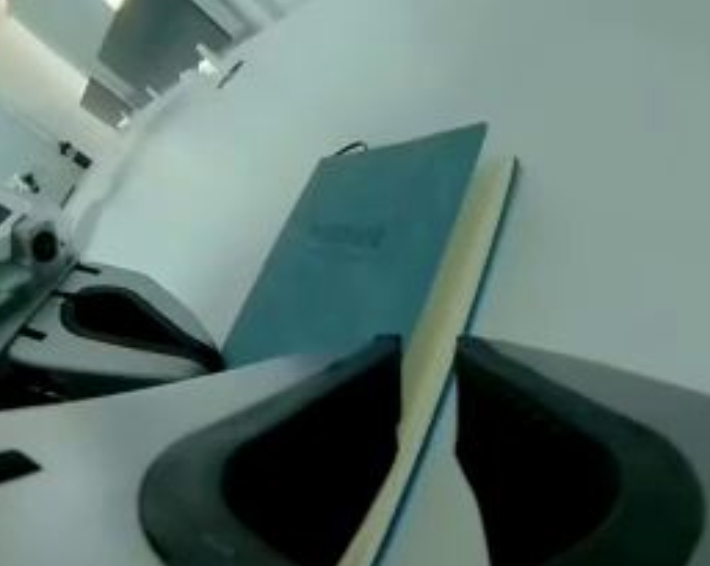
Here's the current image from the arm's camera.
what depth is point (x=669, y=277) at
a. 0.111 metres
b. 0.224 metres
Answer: a. 0.111 metres
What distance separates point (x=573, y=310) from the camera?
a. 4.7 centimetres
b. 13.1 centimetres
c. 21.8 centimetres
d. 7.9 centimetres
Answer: b. 13.1 centimetres
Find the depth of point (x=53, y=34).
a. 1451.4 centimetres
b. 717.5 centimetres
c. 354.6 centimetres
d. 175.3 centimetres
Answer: d. 175.3 centimetres
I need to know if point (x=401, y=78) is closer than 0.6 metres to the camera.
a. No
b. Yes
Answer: b. Yes
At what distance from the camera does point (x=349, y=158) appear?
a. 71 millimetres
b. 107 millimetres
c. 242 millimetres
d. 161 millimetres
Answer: c. 242 millimetres
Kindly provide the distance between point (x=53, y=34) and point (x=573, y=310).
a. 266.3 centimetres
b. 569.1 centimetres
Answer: a. 266.3 centimetres
